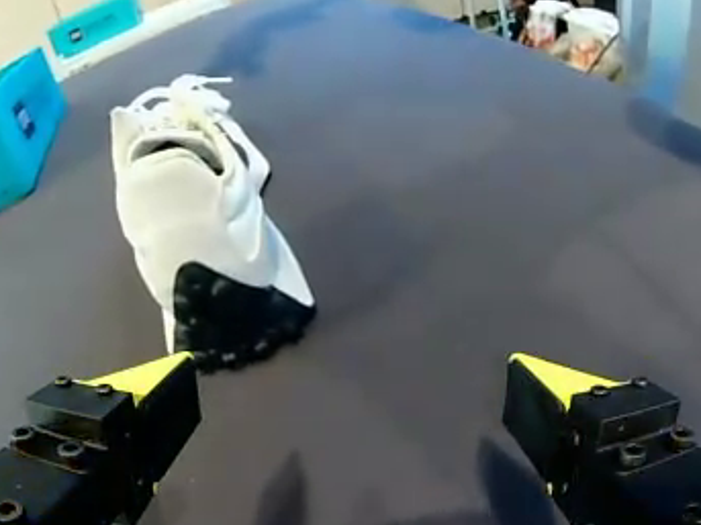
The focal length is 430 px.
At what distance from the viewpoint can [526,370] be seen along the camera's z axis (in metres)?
0.10

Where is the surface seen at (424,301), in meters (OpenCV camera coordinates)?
(0.041, 0.023, 0.243)

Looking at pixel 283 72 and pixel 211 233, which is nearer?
pixel 211 233

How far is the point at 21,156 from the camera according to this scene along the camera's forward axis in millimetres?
436

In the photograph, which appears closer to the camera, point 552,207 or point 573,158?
point 552,207

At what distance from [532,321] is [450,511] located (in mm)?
109

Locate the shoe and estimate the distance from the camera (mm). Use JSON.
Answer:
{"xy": [205, 227], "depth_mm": 182}

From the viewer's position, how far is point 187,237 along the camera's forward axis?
17.8 cm

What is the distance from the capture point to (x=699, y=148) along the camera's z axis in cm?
27.4

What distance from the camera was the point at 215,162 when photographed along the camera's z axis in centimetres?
21.4

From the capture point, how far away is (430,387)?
20.7cm

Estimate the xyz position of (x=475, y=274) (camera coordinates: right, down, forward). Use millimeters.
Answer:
(73, 8, 248)

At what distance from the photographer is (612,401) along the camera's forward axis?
0.07 meters

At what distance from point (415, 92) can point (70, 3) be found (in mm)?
2355

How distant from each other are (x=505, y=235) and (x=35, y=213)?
0.49m

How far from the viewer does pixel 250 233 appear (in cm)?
20.5

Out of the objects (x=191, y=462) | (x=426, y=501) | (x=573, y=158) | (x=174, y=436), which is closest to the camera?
(x=174, y=436)

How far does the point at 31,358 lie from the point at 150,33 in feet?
5.51
